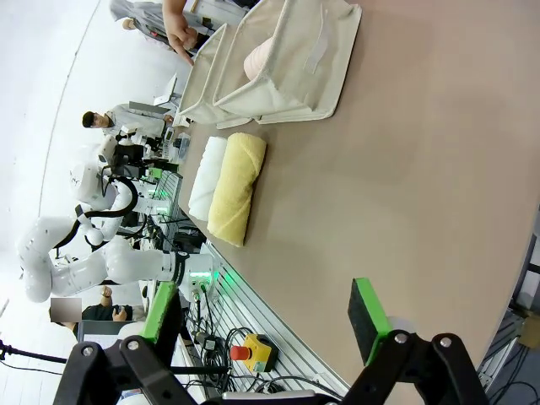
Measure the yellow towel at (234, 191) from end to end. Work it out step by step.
True size ≈ 21.0 cm
Opposite edges: (223, 239), (248, 134)
Size in the image = sqrt((248 - 223)^2 + (239 - 134)^2) = 108 px
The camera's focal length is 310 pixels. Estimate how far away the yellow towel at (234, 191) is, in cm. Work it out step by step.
Depth = focal length * true size / size in the image = 310 * 21.0 / 108 = 60.3 cm
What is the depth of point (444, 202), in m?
0.270
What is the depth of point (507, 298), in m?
0.196
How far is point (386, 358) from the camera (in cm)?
9.1
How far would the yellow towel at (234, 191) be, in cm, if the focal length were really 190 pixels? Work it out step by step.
Depth = focal length * true size / size in the image = 190 * 21.0 / 108 = 36.9 cm
